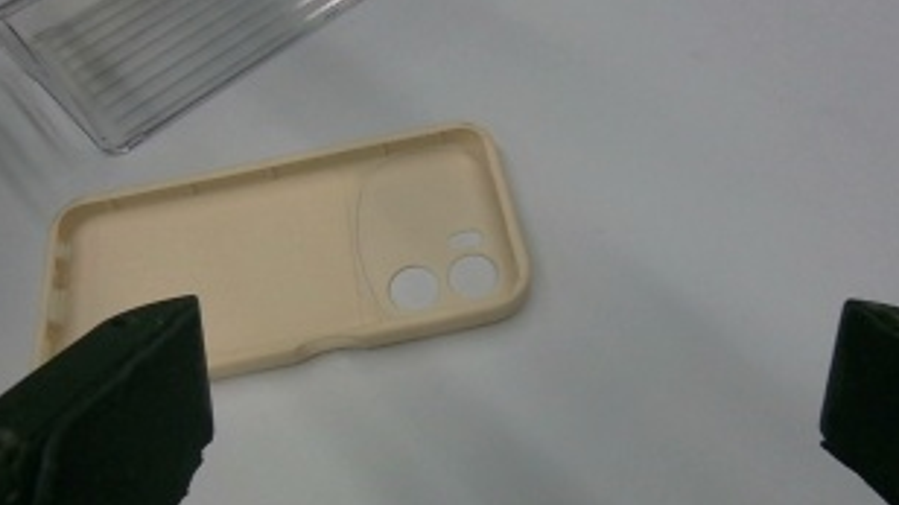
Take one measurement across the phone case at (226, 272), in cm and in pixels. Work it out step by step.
Physical span ≈ 17.2 cm
Endpoints: (45, 310), (514, 214)
Apparent span = √((514 - 45)² + (310 - 214)²) = 479 px
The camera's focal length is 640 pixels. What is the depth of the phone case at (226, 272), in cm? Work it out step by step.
Distance = focal length × physical span / apparent span = 640 × 17.2 / 479 = 23.0 cm
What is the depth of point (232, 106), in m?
0.268
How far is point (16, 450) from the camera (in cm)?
5.5
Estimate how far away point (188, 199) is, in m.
0.247
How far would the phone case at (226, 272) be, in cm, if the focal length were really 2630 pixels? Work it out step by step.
Distance = focal length × physical span / apparent span = 2630 × 17.2 / 479 = 94.4 cm
